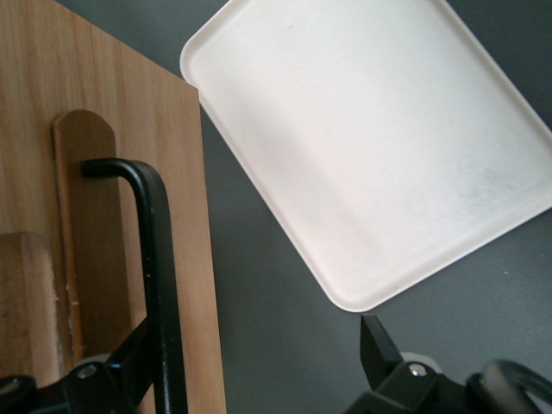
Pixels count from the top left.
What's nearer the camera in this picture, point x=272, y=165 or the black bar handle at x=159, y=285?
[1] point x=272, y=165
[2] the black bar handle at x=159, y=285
[2]

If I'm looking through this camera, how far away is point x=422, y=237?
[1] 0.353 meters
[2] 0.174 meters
[1]

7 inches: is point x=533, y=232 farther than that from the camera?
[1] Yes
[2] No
[1]

